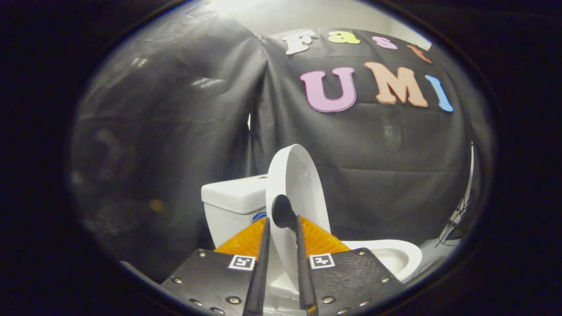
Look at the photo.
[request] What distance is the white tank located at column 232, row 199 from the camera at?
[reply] 7.3 in
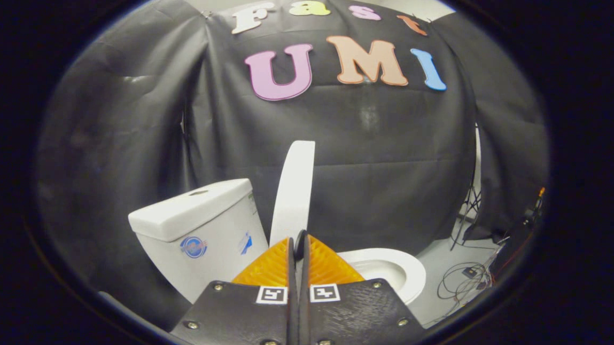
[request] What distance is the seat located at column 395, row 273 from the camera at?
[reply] 14.7 in
